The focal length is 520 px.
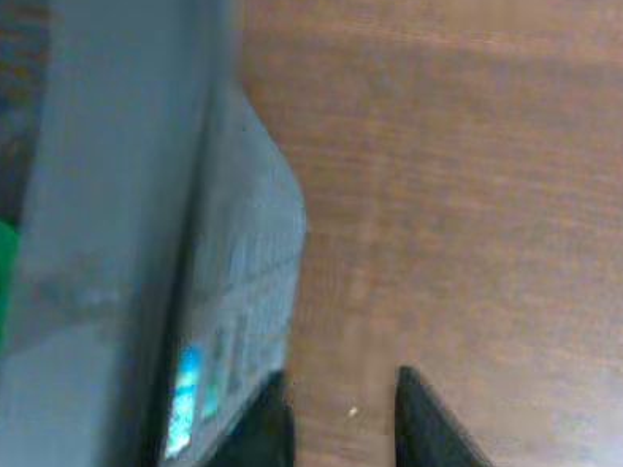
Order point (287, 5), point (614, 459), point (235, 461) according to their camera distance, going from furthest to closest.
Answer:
point (287, 5) > point (614, 459) > point (235, 461)

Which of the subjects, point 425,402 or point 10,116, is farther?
point 10,116

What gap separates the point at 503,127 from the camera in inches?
12.34

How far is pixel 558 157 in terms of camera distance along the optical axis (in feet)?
1.006

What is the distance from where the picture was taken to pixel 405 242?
0.325m

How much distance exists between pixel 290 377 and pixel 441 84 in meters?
0.213

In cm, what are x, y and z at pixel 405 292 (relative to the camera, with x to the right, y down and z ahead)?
(6.0, 3.7, 32.5)

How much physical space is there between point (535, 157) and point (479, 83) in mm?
59

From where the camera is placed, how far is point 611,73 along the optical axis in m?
0.300

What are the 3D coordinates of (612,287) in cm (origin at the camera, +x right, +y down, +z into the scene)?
(18.2, 3.3, 30.0)

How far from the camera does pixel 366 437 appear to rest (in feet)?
1.082

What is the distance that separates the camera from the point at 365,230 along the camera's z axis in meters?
0.331

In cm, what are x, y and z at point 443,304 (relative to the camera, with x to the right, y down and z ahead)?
(8.3, 4.5, 32.0)

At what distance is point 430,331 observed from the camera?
1.056ft

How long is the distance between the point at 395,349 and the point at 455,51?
0.636ft

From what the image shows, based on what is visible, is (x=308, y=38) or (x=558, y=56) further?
(x=308, y=38)

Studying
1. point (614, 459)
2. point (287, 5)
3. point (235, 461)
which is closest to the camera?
point (235, 461)

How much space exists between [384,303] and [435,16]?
188 millimetres

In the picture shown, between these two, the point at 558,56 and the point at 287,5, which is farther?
the point at 287,5

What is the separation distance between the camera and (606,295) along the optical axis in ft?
0.986

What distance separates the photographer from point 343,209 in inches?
13.14

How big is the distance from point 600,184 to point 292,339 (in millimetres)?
216

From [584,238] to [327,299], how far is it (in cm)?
16.4
